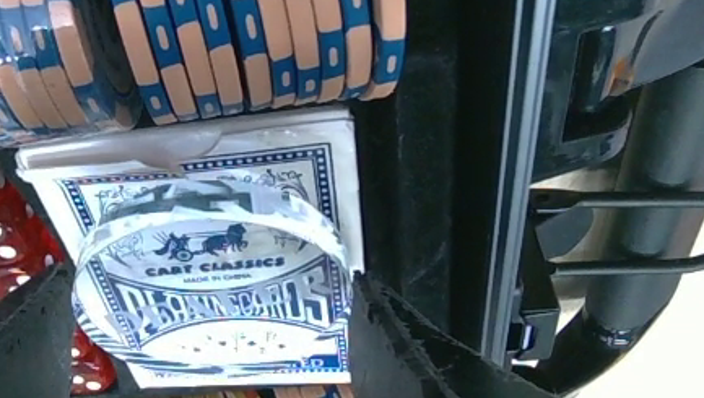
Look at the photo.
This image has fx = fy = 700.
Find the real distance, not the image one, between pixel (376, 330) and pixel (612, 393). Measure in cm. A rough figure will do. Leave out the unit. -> 19
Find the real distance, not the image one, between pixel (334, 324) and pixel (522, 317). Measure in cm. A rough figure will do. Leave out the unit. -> 4
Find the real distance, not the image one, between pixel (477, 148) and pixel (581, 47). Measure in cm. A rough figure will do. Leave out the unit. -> 2
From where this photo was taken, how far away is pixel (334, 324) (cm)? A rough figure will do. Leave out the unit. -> 16
